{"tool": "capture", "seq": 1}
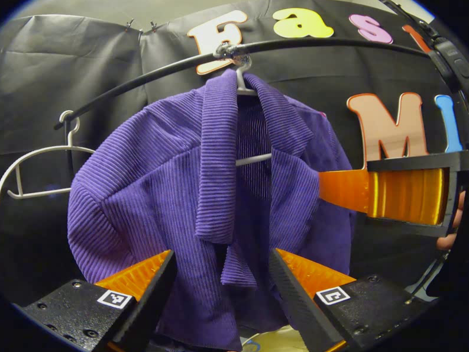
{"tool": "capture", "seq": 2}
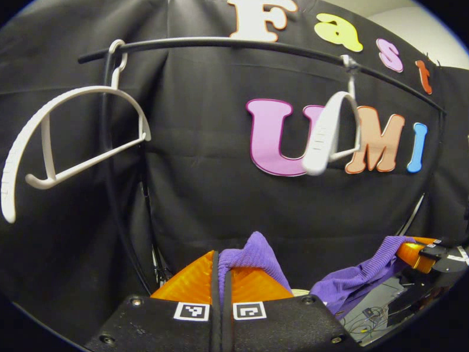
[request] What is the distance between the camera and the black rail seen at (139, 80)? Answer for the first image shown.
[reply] 21.7 cm
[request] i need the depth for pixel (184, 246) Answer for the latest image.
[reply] 65.5 cm
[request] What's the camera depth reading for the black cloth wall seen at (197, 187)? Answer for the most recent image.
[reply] 60.6 cm
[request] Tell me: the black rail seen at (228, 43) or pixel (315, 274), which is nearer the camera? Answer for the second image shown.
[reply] The black rail seen at (228, 43)
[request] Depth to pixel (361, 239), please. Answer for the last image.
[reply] 71.1 cm
